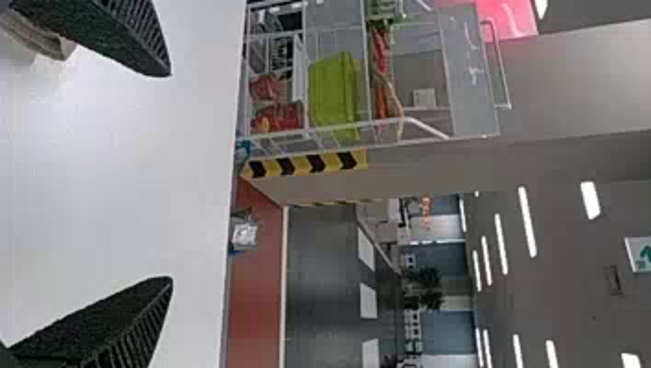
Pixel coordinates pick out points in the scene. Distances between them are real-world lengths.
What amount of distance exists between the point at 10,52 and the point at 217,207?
316mm

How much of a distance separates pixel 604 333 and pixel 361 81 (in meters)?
3.819

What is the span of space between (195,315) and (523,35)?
2710 millimetres

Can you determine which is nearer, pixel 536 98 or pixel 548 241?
pixel 536 98

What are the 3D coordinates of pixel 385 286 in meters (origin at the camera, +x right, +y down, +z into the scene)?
(1.520, 2.594, 10.198)

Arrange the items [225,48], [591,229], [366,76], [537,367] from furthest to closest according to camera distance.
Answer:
[537,367] → [591,229] → [366,76] → [225,48]

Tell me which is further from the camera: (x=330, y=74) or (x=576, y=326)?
(x=576, y=326)

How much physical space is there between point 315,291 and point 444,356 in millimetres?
9291

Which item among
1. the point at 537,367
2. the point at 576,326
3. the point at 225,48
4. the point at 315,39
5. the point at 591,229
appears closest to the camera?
the point at 225,48

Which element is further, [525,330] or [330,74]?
[525,330]

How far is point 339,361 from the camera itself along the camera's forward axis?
16.149 ft

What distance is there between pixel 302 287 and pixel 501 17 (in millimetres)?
2839

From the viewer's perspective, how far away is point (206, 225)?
54.4cm

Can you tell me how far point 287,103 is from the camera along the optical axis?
1848 millimetres

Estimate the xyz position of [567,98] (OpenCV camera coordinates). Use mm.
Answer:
(1316, -466, 2135)

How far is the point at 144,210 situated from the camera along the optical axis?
0.430m

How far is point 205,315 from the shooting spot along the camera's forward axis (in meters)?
0.517

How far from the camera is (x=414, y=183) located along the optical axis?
2.699 m

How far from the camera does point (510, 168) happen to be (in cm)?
246.9

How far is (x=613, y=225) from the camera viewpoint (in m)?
3.477

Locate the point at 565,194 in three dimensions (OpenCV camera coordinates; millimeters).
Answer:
(2758, 116, 4535)

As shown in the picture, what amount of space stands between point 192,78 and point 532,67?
2.240 meters

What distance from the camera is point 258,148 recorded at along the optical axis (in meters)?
1.998
